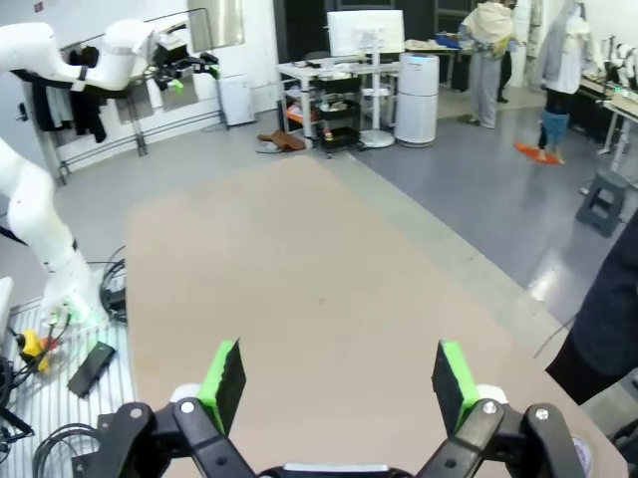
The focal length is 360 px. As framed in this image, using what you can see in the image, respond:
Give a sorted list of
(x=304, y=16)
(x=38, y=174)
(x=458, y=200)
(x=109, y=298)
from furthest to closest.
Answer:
(x=304, y=16), (x=458, y=200), (x=109, y=298), (x=38, y=174)

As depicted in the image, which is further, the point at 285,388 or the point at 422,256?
the point at 422,256

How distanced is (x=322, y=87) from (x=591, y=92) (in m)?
3.493

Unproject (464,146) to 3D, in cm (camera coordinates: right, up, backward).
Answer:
(141.2, 98.7, -318.5)

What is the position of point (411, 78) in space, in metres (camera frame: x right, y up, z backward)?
(0.807, 1.491, -2.813)

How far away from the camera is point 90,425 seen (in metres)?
0.570

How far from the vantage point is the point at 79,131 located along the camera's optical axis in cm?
311.2

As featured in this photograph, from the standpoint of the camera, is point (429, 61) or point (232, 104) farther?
point (232, 104)

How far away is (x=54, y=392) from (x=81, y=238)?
2.225 m

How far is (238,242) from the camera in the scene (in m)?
0.779

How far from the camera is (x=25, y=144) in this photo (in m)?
2.633

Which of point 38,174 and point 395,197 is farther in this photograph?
point 395,197

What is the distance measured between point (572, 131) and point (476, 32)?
6.451ft

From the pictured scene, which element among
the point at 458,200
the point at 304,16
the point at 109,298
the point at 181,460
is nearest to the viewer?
the point at 181,460

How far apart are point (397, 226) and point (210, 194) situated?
1539 millimetres

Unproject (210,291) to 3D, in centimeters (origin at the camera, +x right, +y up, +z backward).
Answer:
(-21.0, -8.4, -66.6)

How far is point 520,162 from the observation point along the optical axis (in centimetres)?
292.0

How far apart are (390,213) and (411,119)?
119.2 cm

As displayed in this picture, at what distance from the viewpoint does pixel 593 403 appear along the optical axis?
3.818ft

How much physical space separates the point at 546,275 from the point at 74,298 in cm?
224.1

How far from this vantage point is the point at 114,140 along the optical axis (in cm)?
347.2

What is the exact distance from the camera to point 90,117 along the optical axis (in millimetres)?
3014

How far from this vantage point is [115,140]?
3477mm
